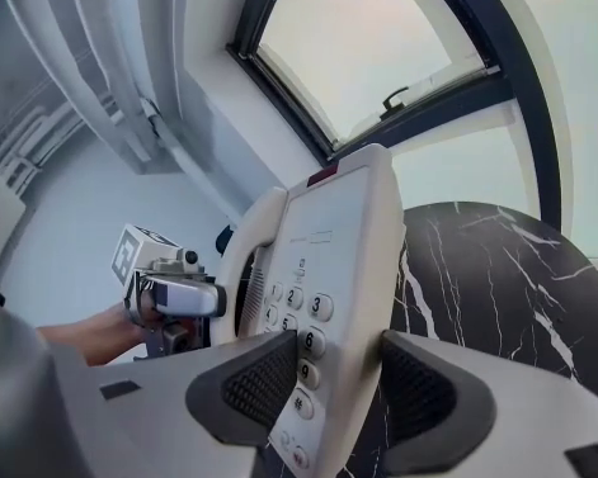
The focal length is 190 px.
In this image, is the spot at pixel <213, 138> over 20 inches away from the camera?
yes
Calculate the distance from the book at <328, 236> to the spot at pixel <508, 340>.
not in frame
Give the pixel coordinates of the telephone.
<328, 263>
